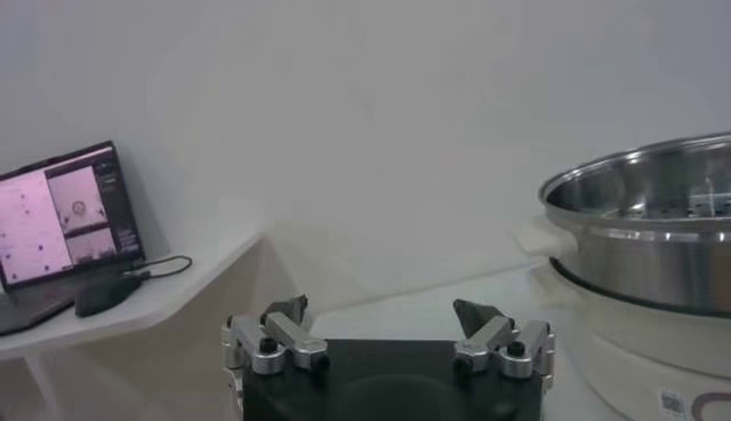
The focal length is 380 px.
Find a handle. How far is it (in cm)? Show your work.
Location: (541, 237)
Opposite edges: (513, 236), (573, 236)
Apparent size = 573 - 513 = 60 px
True size ≈ 6.2 cm
Depth = focal length × true size / apparent size = 380 × 6.2 / 60 = 39.3 cm
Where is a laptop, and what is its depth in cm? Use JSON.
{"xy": [70, 236], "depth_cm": 78.8}
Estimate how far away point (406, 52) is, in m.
0.674
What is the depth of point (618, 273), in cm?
31.6
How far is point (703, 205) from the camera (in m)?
0.439
